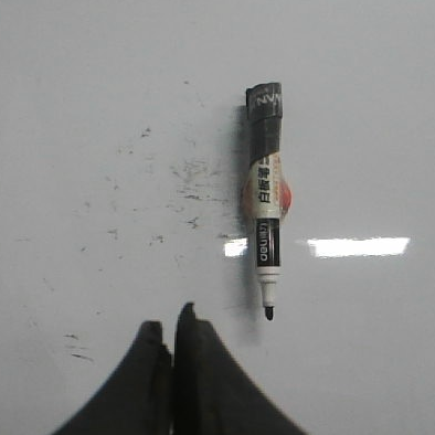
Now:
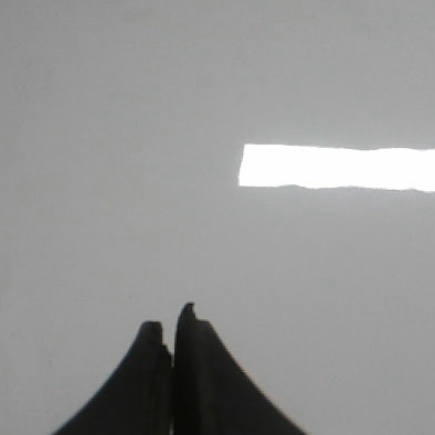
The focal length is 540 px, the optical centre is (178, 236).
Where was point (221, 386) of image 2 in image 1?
on the gripper
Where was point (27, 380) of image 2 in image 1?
[18, 104]
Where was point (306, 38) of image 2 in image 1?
out of view
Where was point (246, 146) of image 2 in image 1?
out of view
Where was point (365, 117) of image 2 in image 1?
out of view
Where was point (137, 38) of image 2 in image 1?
out of view
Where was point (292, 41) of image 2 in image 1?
out of view
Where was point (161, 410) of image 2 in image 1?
on the gripper
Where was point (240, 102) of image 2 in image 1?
out of view
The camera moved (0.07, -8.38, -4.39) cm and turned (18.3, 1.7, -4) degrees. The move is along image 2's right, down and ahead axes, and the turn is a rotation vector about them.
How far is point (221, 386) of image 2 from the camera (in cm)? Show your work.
Match in image 1: it moves with the camera, so can't triangulate
Estimated depth ≈ 9.2 cm
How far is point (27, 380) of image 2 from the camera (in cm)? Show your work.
Match in image 1: (18, 104)
Lens distortion: small
With the camera's turn undone = (18, 104) rotated by (-18.3, -1.7, 4) degrees = (9, 267)
Parallax in y = 267 - 380 = -113 px
Pixels from centre = 267 - 236 = 31 px
Depth = (focal length * move down - pixels from centre * move ahead) / parallax = (540 * (-8.38) - 31 * (-4.39)) / (-113) = (-4525.2 - (-136.09)) / (-113) = -4389.11 / (-113) = 38.8 cm
